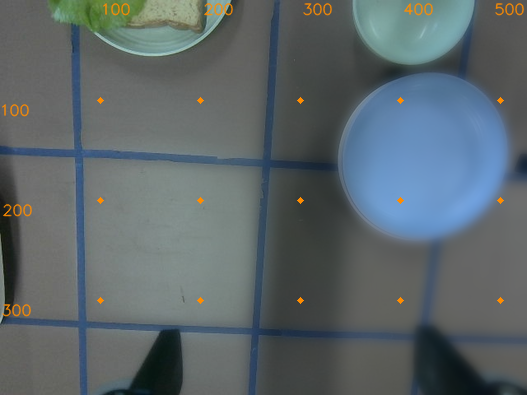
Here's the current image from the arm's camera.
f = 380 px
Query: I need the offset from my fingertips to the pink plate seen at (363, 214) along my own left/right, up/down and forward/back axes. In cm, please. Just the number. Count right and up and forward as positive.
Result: [+11.2, +0.3, +32.5]
